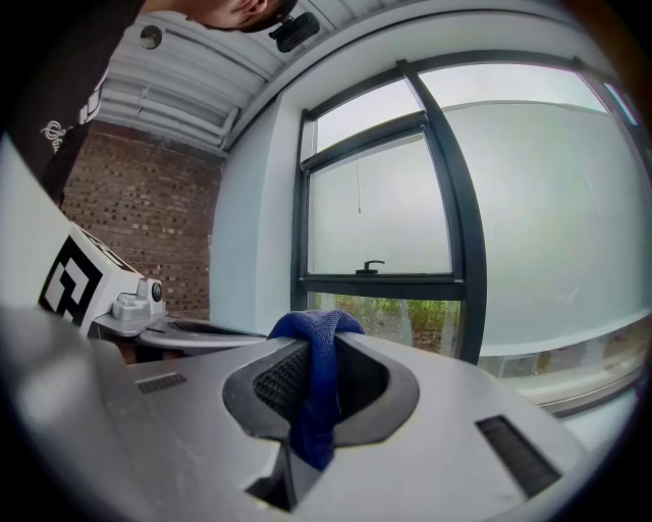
From where the picture was taken, pixel [331, 382] is about 8.6 cm away.
Comparing pixel [270, 232] and pixel [362, 279], the more distant object is pixel [270, 232].
The distance from the camera to pixel [311, 259] minus the distance to pixel [373, 277] comes out to 30.0 cm.
Pixel [319, 263] is at a depth of 98.1 cm.
The Euclidean distance from pixel [231, 198] to pixel [362, 279] measures 136.1 cm.
The distance between the camera and pixel [231, 198] comes out to 125.4 cm.
